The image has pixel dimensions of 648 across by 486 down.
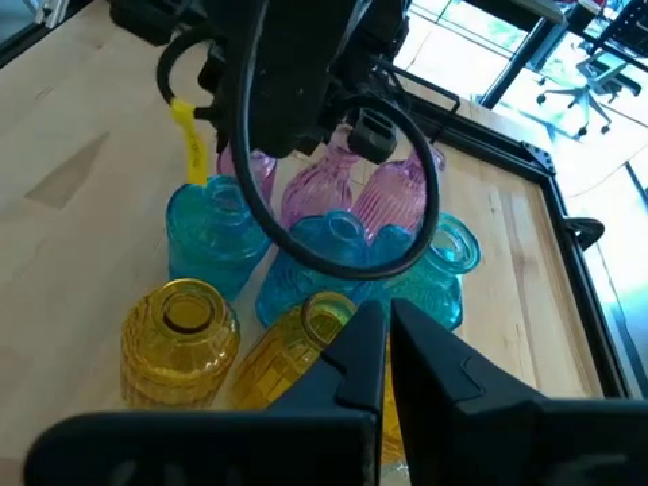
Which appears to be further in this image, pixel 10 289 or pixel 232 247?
pixel 10 289

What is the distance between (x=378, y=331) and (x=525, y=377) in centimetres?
44.5

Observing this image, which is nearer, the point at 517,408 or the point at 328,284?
the point at 517,408

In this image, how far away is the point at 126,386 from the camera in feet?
0.854

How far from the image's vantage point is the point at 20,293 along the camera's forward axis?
334 millimetres

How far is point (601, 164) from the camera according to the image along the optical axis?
3.131m

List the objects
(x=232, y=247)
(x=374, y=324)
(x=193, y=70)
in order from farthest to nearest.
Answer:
(x=193, y=70)
(x=232, y=247)
(x=374, y=324)

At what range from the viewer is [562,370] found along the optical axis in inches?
19.00

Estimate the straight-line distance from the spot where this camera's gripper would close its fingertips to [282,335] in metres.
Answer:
0.140

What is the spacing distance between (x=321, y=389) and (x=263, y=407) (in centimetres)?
21.3

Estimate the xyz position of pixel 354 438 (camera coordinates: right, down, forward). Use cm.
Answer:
(0.2, 1.6, 3.5)

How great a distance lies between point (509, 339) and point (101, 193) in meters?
0.445

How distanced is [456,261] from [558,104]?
379.6 centimetres

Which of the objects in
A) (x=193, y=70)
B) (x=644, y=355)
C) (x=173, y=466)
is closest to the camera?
(x=173, y=466)

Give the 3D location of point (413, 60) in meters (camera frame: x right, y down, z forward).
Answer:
(0.606, -1.229, 2.938)

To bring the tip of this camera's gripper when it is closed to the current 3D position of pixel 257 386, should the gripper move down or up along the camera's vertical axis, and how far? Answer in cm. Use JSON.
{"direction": "down", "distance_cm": 6.5}

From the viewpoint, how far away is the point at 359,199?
368 millimetres

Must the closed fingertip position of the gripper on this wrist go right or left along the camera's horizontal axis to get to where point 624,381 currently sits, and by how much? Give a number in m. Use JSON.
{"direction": "right", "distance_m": 0.331}

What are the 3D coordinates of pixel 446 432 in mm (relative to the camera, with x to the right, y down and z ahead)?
(17, 27, 61)

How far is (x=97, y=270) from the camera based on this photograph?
1.200 ft

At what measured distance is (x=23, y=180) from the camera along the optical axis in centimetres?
39.3

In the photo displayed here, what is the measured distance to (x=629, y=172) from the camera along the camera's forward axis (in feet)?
10.313

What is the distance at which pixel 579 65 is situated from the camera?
328.4 cm

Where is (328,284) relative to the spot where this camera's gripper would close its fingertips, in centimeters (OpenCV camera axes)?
(-1.2, 0.8, 18.0)

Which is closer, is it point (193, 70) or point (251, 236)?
point (251, 236)

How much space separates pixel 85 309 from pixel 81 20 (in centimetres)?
41.7

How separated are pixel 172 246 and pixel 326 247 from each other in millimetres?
101
